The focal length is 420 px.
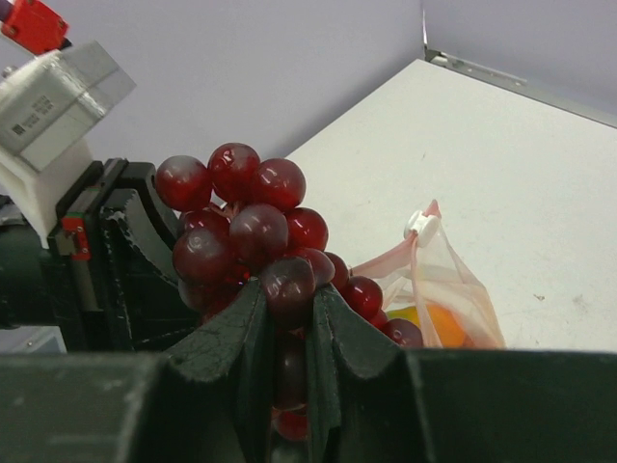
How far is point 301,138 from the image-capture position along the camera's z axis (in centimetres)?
77.1

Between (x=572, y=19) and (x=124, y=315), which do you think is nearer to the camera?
(x=124, y=315)

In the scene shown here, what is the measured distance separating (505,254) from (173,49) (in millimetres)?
502

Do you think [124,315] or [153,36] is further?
[153,36]

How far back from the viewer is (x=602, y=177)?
53.7cm

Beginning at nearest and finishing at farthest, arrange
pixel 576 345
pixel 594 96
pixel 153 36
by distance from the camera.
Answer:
pixel 576 345 < pixel 153 36 < pixel 594 96

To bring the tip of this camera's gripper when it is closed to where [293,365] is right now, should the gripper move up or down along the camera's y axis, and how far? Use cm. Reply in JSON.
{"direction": "down", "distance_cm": 2.1}

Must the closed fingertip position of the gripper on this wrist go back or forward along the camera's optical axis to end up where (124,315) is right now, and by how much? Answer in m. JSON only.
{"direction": "forward", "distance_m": 0.043}

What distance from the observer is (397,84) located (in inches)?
30.57

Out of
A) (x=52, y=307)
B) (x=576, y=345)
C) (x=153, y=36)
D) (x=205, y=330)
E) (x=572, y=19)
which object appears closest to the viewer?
(x=205, y=330)

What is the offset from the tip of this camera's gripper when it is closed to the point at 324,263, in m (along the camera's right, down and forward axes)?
(0.012, -0.007, -0.009)

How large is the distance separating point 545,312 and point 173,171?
0.45 metres

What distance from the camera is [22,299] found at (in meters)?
0.18

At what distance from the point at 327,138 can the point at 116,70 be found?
0.60 m

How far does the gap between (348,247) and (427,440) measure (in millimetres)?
553

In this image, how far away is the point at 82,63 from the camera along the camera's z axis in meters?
0.14

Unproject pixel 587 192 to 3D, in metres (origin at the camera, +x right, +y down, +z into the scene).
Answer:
(0.352, -0.049, 0.531)

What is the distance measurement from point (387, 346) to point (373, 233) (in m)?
0.51

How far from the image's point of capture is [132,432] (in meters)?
0.03

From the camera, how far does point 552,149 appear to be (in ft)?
1.92

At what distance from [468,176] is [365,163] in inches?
6.18

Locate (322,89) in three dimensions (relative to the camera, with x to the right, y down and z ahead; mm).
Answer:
(25, -252, 741)

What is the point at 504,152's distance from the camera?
607mm

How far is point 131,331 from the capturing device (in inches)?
7.85

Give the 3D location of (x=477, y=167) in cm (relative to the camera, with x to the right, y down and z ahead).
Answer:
(24.3, -9.2, 60.4)

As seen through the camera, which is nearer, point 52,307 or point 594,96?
point 52,307

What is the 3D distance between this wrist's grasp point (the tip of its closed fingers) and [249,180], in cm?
4.0
